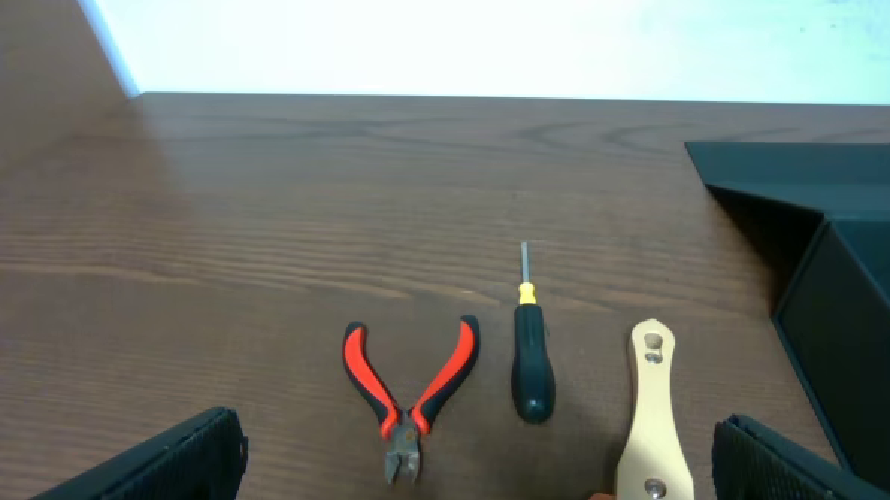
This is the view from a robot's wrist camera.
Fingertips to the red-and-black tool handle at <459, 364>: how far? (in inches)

The red-and-black tool handle at <459, 364> is located 7.5 in from the end effector's fingertips.

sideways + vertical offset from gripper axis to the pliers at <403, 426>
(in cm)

To center the pliers at <403, 426> on the tool axis, the gripper moves 4.0 cm to the left and 11.5 cm down.

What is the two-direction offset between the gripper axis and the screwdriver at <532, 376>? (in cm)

To center the screwdriver at <532, 376> on the tool axis, the gripper moves 2.8 cm to the right and 9.8 cm down.

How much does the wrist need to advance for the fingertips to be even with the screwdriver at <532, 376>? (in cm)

The screwdriver at <532, 376> lies ahead of the gripper tips, along the gripper axis, by 14.2 cm.

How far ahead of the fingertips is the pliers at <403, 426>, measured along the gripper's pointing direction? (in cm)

The forward distance from the fingertips along the gripper's pointing direction to the pliers at <403, 426> is 12.2 cm.

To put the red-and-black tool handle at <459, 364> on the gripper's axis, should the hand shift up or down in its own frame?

To aim directly at the red-and-black tool handle at <459, 364>, the end effector must shift, in its own frame, down.

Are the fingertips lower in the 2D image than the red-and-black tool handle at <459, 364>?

Yes.

